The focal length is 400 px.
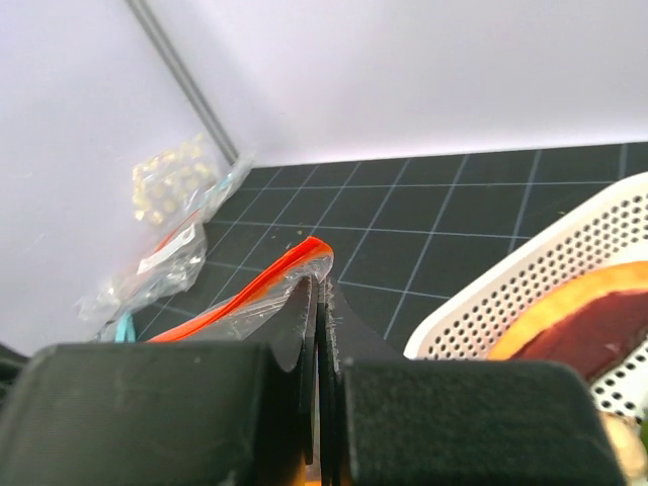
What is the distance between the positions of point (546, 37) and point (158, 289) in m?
0.686

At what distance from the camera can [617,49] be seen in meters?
0.487

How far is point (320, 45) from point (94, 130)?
0.447 m

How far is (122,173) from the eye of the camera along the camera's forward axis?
0.782m

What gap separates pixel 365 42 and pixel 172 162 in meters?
0.460

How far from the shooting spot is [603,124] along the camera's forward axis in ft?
1.813

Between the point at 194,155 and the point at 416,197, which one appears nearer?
the point at 416,197

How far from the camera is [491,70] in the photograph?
572 millimetres

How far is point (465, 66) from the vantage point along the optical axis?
0.585 meters

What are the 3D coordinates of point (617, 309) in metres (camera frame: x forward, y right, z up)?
(0.357, 0.265, -0.061)

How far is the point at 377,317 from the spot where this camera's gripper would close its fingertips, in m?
0.358

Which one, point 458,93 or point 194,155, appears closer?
point 458,93

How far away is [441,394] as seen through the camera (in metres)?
0.032

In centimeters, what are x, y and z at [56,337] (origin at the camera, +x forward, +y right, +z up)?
(70.4, -48.4, -17.1)

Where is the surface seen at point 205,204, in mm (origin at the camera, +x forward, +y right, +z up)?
(824, -251, 80)

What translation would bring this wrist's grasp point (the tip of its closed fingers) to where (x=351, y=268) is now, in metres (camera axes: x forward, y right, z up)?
(0.423, 0.041, -0.020)

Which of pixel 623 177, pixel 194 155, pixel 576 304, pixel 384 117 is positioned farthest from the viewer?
pixel 194 155

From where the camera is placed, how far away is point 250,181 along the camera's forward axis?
912 mm

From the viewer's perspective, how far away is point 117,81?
0.765 meters

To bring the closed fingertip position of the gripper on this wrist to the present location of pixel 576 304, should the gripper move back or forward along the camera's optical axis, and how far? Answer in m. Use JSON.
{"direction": "forward", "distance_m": 0.222}

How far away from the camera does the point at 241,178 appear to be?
90.6cm

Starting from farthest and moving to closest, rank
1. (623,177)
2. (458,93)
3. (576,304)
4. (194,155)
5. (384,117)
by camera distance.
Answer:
(194,155) > (384,117) > (458,93) > (623,177) > (576,304)

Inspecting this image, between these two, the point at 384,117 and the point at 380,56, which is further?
the point at 384,117

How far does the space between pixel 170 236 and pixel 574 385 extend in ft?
2.804

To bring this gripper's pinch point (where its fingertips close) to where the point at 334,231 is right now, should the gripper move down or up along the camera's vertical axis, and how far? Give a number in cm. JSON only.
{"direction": "up", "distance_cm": 3.6}

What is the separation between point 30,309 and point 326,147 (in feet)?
2.030

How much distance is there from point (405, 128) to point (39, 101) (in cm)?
62.9
